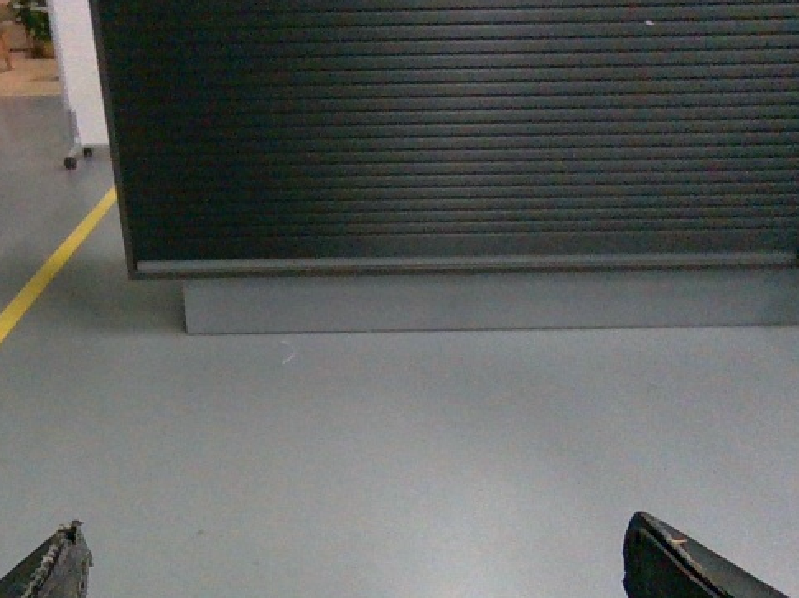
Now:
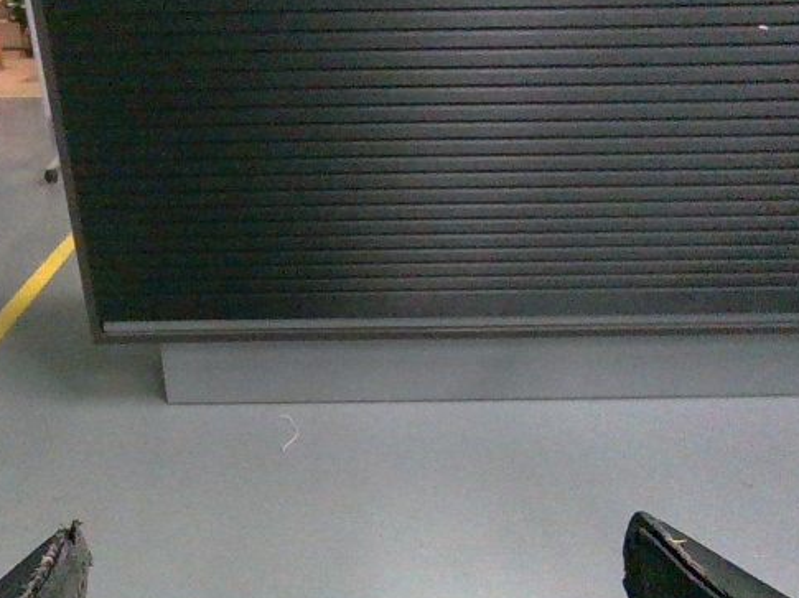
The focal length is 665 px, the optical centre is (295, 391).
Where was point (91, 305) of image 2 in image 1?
[128, 247]
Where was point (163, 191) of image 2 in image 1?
[192, 152]
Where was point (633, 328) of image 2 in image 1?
[577, 264]
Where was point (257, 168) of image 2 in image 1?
[268, 132]
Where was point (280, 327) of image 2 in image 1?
[287, 266]
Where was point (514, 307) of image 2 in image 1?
[479, 247]
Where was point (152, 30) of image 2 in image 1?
[184, 21]
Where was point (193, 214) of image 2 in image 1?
[216, 171]
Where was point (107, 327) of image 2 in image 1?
[140, 265]
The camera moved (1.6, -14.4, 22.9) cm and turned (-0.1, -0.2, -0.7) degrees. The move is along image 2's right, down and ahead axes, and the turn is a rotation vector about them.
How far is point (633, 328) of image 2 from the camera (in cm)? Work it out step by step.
Same point in image 1: (577, 264)
Lens distortion: small
Corrected for the turn = (577, 264) rotated by (0.1, 0.2, 0.7) degrees = (581, 266)
Shift in y = 266 - 328 = -62 px
Pixels from centre = 266 - 391 = -125 px
Depth = (focal length * move down - pixels from centre * move ahead) / shift = (665 * (-14.4) - (-125) * 22.9) / (-62) = (-9576 - (-2862.5)) / (-62) = -6713.5 / (-62) = 108.3 cm
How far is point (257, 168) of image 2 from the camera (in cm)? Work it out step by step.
Same point in image 1: (268, 132)
Lens distortion: small
Corrected for the turn = (268, 132) rotated by (0.1, 0.2, 0.7) degrees = (273, 130)
Shift in y = 130 - 168 = -38 px
Pixels from centre = 130 - 391 = -261 px
Depth = (focal length * move down - pixels from centre * move ahead) / shift = (665 * (-14.4) - (-261) * 22.9) / (-38) = (-9576 - (-5976.9)) / (-38) = -3599.1 / (-38) = 94.7 cm
